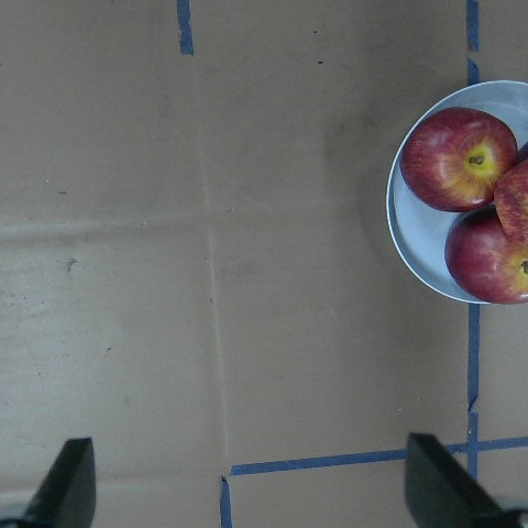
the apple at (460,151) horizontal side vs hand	Right.
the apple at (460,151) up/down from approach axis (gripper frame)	Up: 12 centimeters.
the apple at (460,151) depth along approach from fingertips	22 centimeters.
